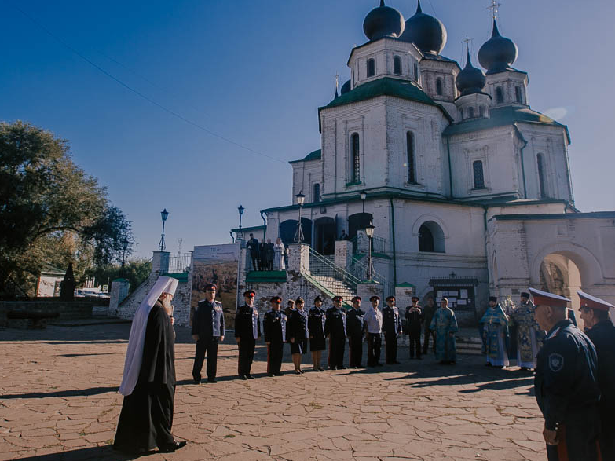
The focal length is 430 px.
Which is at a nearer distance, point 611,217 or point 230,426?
point 230,426

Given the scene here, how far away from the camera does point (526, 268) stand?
63.2ft

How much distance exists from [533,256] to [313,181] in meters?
18.6

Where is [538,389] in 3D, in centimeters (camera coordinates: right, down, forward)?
(177, 121, 342)

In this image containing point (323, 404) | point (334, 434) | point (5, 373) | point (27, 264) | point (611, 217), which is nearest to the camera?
point (334, 434)

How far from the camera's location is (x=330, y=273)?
19.1m

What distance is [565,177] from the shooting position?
101 ft

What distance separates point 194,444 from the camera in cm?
474

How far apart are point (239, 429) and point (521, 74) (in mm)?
37153

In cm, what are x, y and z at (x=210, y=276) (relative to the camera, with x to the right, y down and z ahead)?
(-424, 191, 1895)

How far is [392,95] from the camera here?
27348 millimetres

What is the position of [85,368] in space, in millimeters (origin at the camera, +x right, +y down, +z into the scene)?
(-4447, 2728, 8831)

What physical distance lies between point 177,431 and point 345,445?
1.98 m

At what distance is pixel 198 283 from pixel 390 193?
40.2ft

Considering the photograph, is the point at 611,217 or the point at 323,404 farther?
the point at 611,217

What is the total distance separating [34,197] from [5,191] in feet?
4.99

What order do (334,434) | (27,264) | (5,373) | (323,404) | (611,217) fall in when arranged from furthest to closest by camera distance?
(27,264) > (611,217) > (5,373) > (323,404) > (334,434)

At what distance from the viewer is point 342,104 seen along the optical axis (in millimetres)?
28631

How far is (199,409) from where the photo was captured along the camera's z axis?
619cm

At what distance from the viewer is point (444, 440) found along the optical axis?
16.5 ft

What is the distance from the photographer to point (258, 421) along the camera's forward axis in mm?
5641

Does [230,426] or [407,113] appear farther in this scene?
[407,113]

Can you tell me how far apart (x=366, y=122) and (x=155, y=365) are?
25.6m
